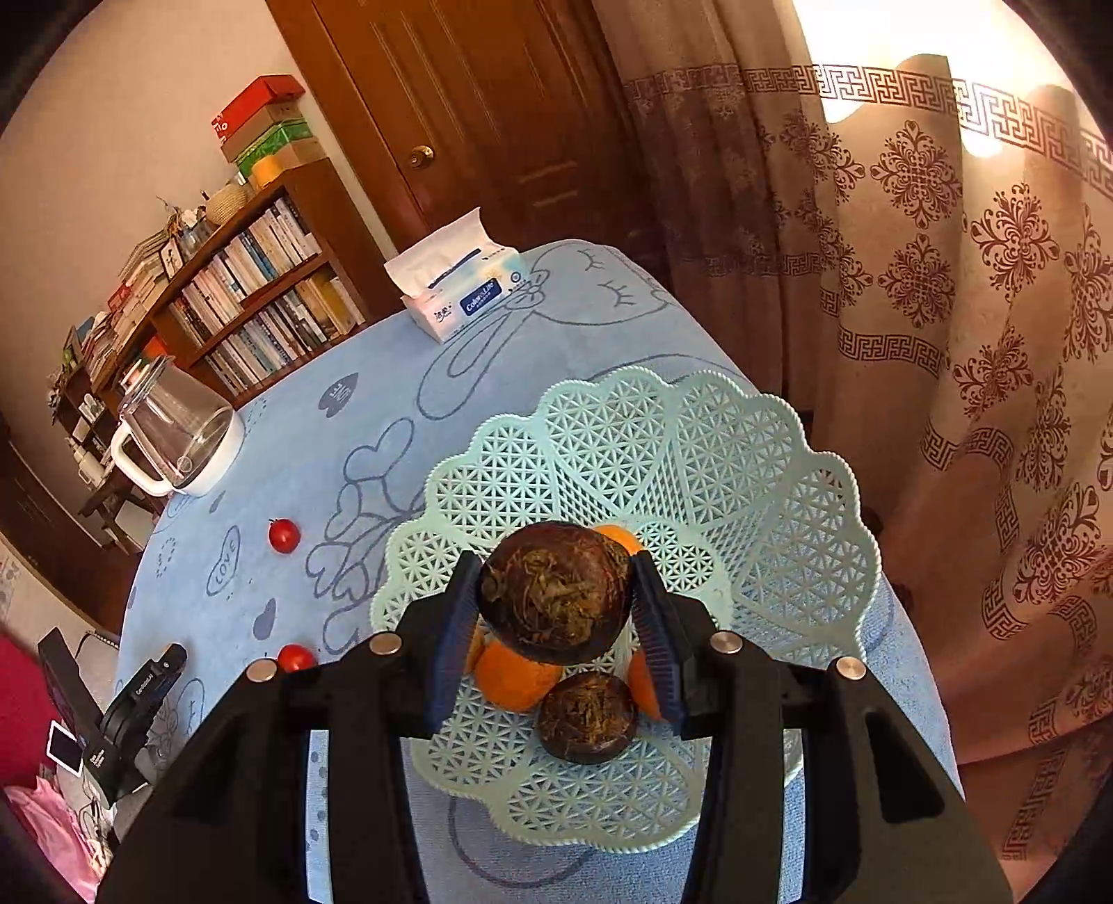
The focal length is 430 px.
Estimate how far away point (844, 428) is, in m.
0.639
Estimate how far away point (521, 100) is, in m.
0.849
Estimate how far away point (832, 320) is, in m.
0.608
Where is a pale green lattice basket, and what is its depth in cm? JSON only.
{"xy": [765, 487], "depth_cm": 18.1}
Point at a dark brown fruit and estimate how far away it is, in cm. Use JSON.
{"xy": [554, 592], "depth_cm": 10.1}
